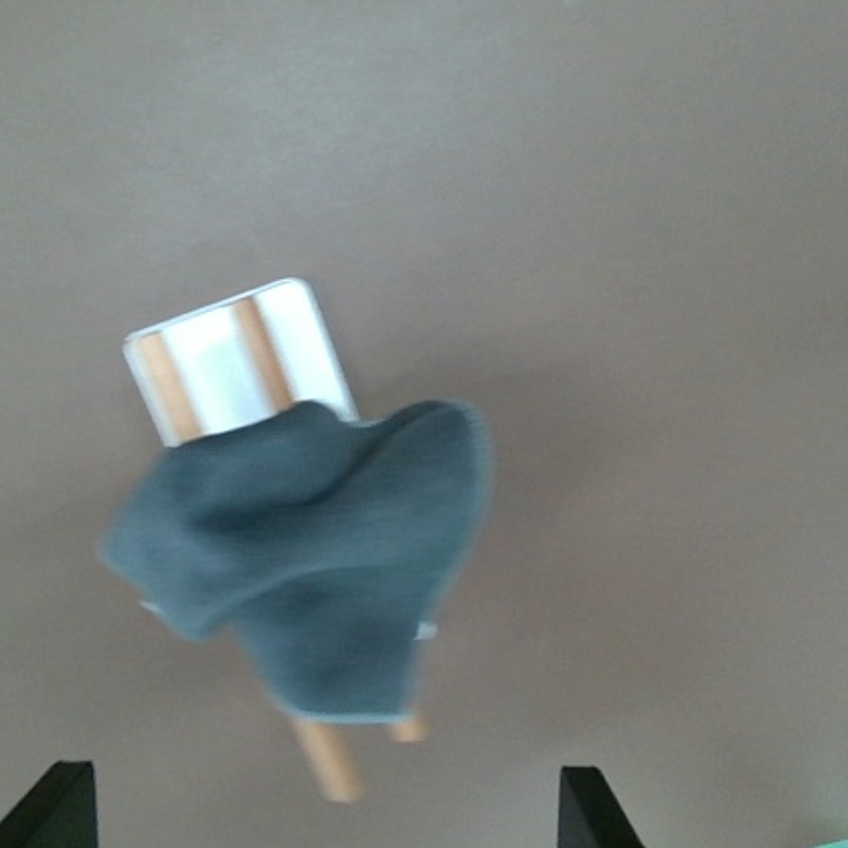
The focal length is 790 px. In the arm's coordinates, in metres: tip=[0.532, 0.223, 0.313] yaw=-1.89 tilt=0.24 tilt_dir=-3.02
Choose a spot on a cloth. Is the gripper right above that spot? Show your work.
Cloth: pixel (314, 531)
Spot straight below the gripper: (310, 492)
Error right in the image ≈ 0.002 m
Error up in the image ≈ -0.014 m
Image right, in the arm's axes = (cos(yaw), sin(yaw)) = (cos(-1.89), sin(-1.89)) = (-0.314, -0.949)
Image up, in the arm's axes = (-sin(yaw), cos(yaw)) = (0.949, -0.314)
Move = error right × image right + error up × image up = 0.002 × (-0.314, -0.949) + (-0.014) × (0.949, -0.314) = (-0.014, 0.002) m
Target = tip + move = (0.532, 0.223) + (-0.014, 0.002) = (0.518, 0.225) m
Distance to move = √((-0.014)² + 0.002²) = 0.014 m
Lined up (within 0.02 m)? 0.014 < 0.02, so yes
